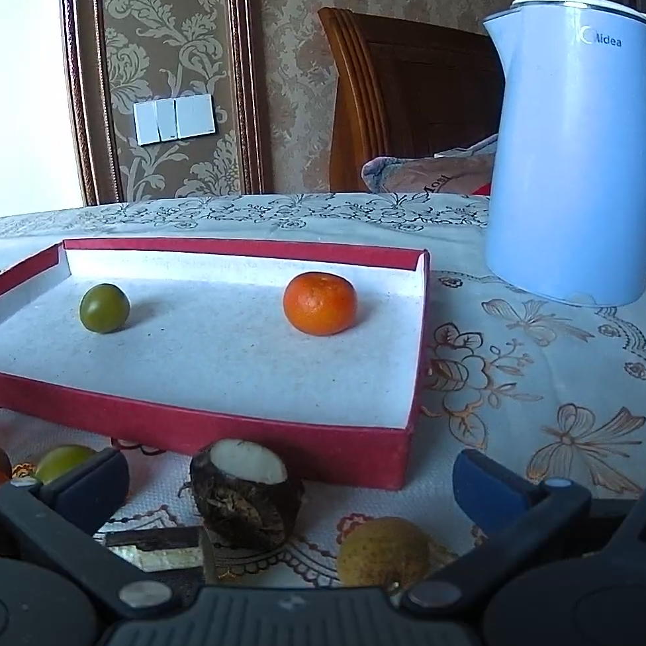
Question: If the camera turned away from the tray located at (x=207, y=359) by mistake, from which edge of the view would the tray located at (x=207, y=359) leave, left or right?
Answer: Left.

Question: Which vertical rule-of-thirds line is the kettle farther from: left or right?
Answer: Left.

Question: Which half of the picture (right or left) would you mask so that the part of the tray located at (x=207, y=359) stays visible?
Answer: Right.

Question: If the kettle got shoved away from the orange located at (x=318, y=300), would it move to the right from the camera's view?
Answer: Yes.

